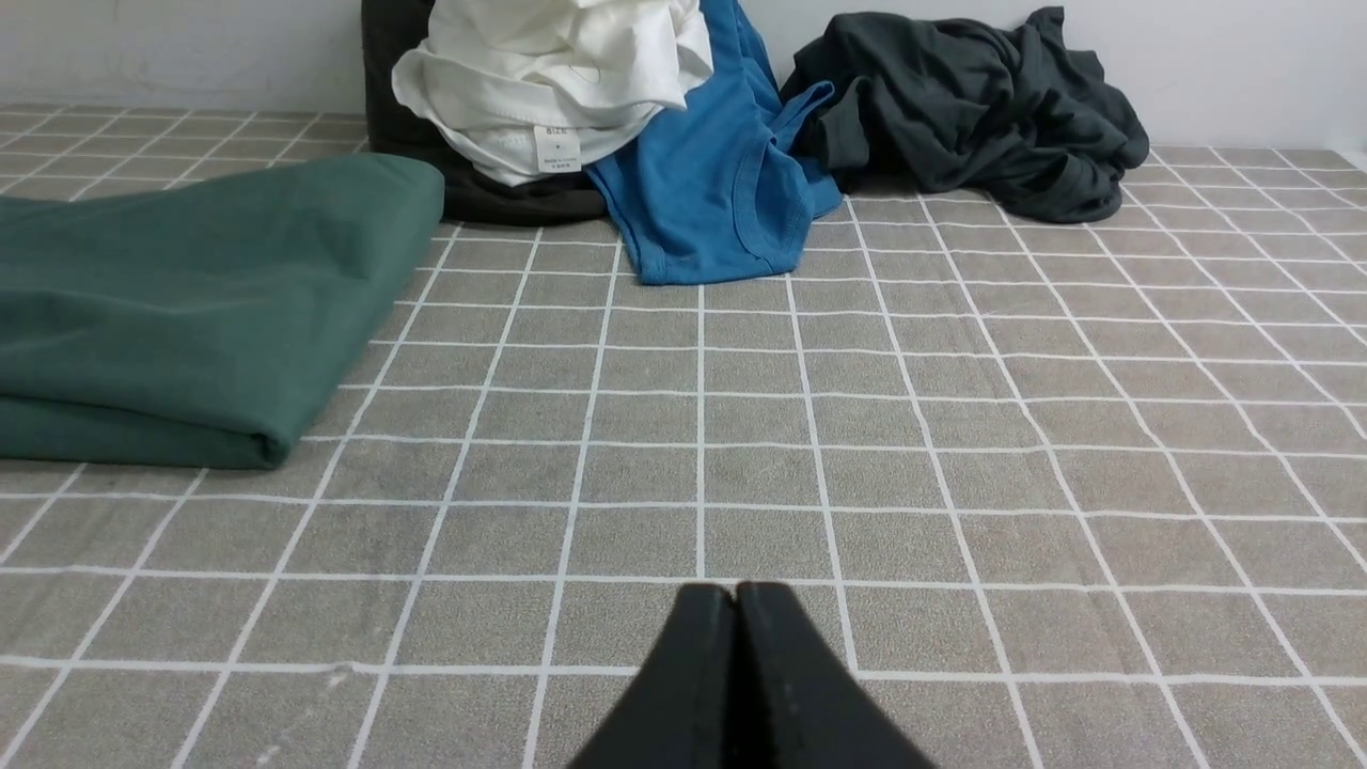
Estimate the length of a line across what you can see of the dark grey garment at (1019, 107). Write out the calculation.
True span ≈ 25.2 cm
Endpoints: (795, 56), (1147, 137)
Span in pixels = √((1147 − 795)² + (137 − 56)²) = 361 px
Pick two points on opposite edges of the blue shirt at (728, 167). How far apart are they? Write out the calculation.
True span ≈ 11.9 cm
Endpoints: (654, 117), (810, 224)
Span in pixels = √((810 − 654)² + (224 − 117)²) = 189 px
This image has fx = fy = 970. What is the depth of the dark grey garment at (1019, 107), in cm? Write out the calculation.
Depth = focal length × true span / span in pixels = 970 × 25.2 / 361 = 67.7 cm
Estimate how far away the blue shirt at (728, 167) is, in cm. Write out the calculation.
Depth = focal length × true span / span in pixels = 970 × 11.9 / 189 = 61.1 cm
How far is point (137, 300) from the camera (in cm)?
42.1
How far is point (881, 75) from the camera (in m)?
0.628
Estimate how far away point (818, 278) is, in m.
0.552
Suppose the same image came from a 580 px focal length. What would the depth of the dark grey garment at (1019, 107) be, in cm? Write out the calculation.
Depth = focal length × true span / span in pixels = 580 × 25.2 / 361 = 40.5 cm
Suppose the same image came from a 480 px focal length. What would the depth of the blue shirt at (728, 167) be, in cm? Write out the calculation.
Depth = focal length × true span / span in pixels = 480 × 11.9 / 189 = 30.2 cm
